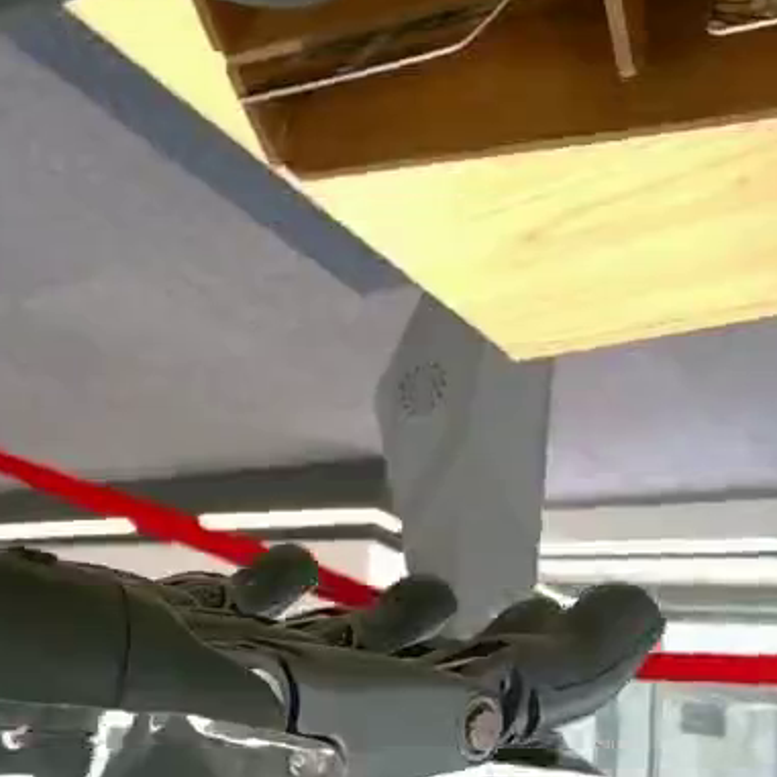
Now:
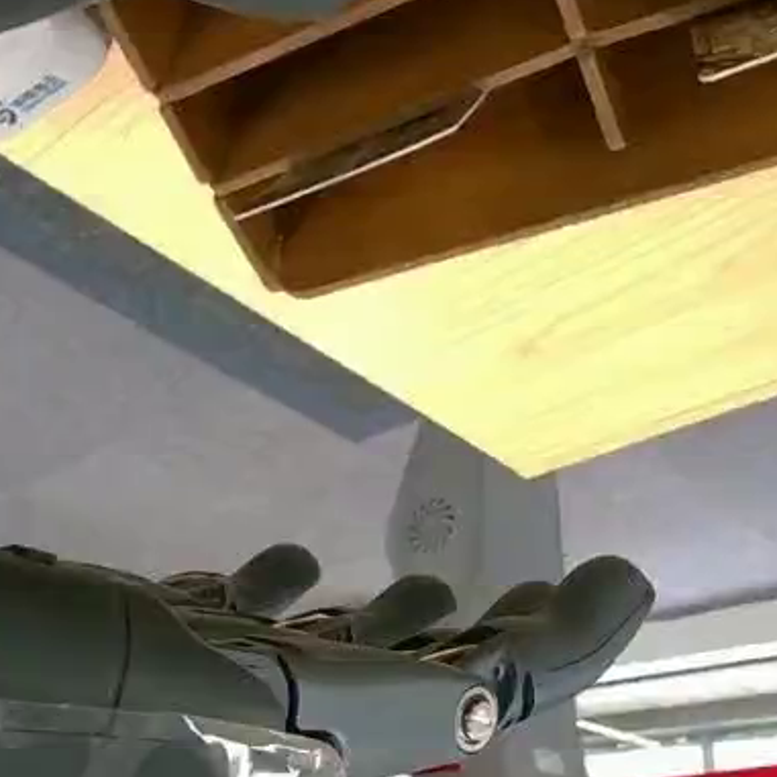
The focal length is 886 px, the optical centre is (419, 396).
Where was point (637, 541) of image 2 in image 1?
[622, 427]
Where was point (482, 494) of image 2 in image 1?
[476, 366]
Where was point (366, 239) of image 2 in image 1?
[374, 129]
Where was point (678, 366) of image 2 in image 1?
[679, 274]
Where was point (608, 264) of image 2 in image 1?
[624, 166]
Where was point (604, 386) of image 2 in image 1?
[604, 284]
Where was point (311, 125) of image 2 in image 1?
[331, 7]
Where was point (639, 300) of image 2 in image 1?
[649, 206]
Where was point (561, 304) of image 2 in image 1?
[572, 200]
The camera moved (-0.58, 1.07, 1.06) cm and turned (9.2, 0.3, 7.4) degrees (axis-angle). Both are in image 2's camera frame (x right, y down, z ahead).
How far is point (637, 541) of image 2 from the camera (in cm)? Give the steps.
Same point in image 1: (622, 427)
Lens distortion: small
Corrected for the turn = (622, 427) rotated by (-9.2, -0.3, -7.4) degrees = (632, 544)
Shift in x = 632 - 637 = -5 px, too small to triangulate
Depth by eye ≈ 248.8 cm
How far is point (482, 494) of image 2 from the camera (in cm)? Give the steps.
Same point in image 1: (476, 366)
Lens distortion: small
Corrected for the turn = (476, 366) rotated by (-9.2, -0.3, -7.4) degrees = (477, 502)
Shift in y = 502 - 494 = 8 px, too small to triangulate
Depth by eye ≈ 128.7 cm
